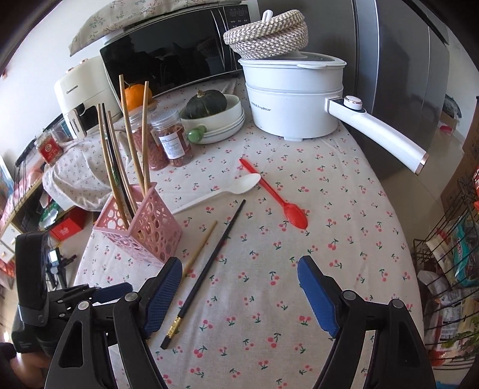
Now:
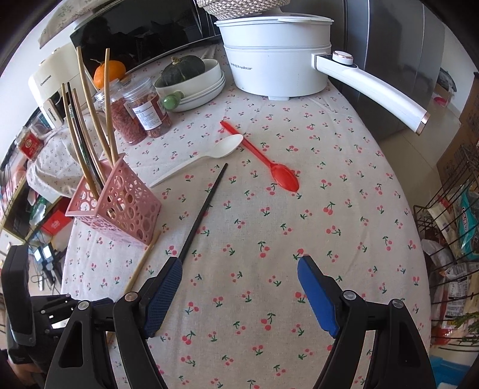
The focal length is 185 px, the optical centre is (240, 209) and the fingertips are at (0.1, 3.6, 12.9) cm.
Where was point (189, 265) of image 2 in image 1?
[206, 288]
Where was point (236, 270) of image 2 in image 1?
[249, 295]
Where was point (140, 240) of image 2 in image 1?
[162, 262]
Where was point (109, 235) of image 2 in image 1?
[131, 253]
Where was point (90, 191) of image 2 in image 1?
[117, 211]
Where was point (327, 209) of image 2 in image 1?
[331, 245]
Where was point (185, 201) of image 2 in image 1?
[205, 231]
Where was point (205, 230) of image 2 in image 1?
[223, 259]
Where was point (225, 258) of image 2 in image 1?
[239, 284]
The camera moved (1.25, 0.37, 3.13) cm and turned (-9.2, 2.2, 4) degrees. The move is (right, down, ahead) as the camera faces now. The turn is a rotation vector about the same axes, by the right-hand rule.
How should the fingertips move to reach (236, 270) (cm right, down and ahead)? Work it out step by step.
In image 1: (249, 295)
Lens distortion: too large to triangulate
Depth by eye ≈ 19.0 cm
Right of the camera ≈ -0.5 cm
Down from the camera ≈ 6.6 cm
From the fingertips = (right, down, depth) − fingertips = (-0.5, 6.6, 19.0) − (0.1, 3.6, 12.9) = (-0.6, 3.0, 6.1) cm
Between the fingers? no
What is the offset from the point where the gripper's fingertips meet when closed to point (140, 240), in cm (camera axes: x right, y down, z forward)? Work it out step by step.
In image 1: (162, 262)
Lens distortion: too large to triangulate
Depth by eye ≈ 20.2 cm
Right of the camera ≈ -12.4 cm
Down from the camera ≈ 3.8 cm
From the fingertips = (right, down, depth) − fingertips = (-12.4, 3.8, 20.2) − (0.1, 3.6, 12.9) = (-12.5, 0.2, 7.3) cm
Between the fingers? no
